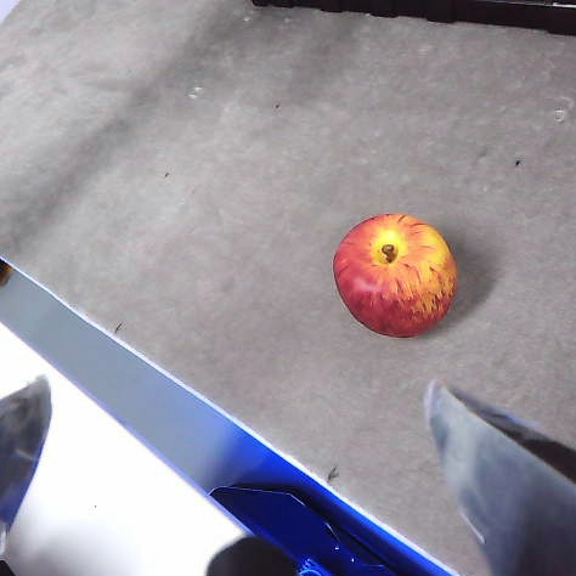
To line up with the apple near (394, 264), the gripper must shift right.
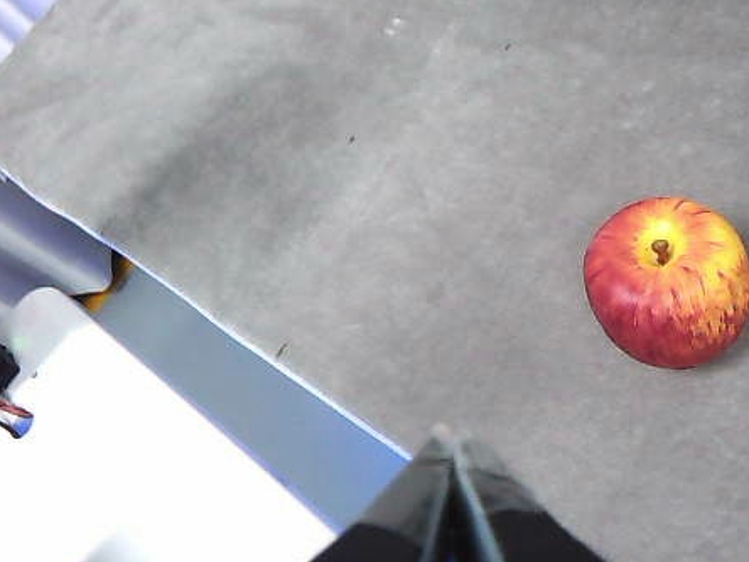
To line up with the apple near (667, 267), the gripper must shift right.
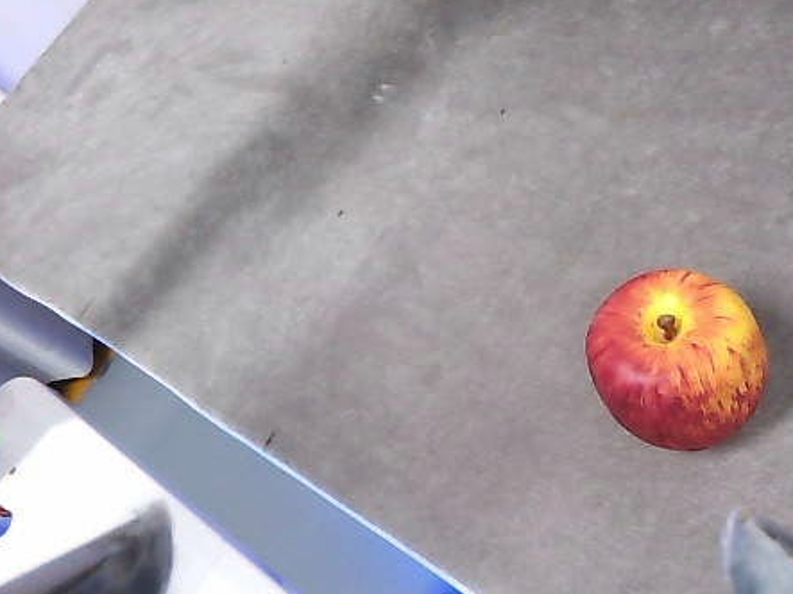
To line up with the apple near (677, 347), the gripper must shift right.
